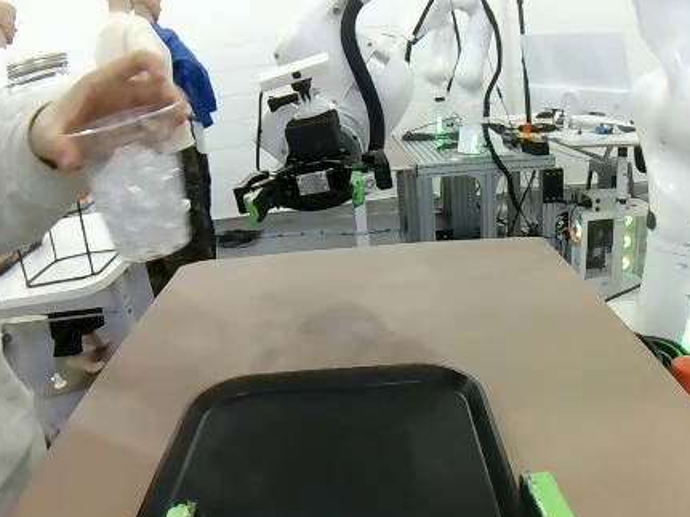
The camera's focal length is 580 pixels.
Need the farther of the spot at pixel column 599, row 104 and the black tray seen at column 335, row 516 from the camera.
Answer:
spot at pixel column 599, row 104
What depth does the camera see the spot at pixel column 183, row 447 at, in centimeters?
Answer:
45.4
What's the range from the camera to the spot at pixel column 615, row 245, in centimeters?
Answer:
247.6
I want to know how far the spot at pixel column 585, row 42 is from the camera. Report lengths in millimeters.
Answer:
2136
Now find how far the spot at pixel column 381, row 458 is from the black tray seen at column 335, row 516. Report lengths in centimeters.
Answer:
7.1
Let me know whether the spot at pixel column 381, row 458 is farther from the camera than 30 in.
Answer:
no
